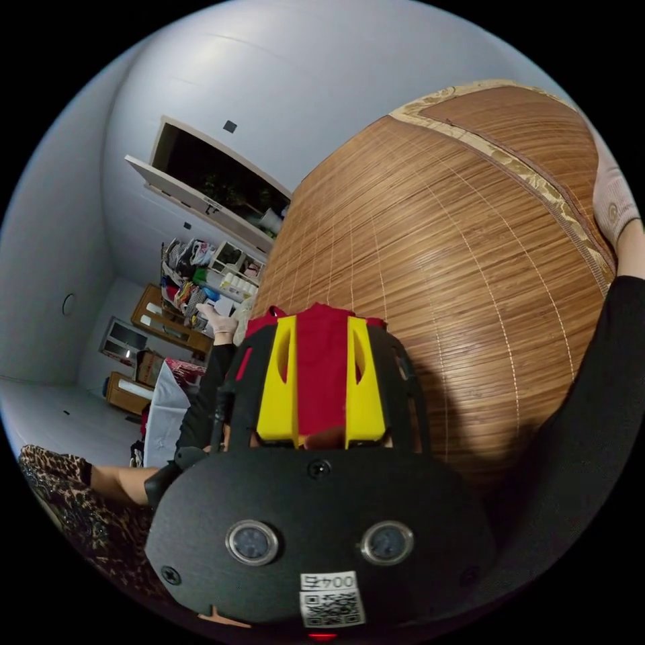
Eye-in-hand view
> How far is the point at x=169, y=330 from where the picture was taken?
Approx. 370.3 cm
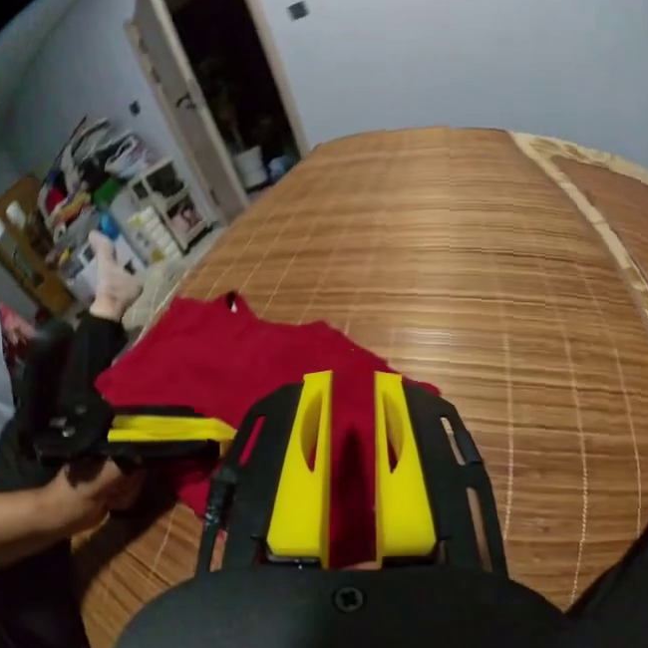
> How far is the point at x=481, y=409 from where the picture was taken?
Approx. 22.1 cm
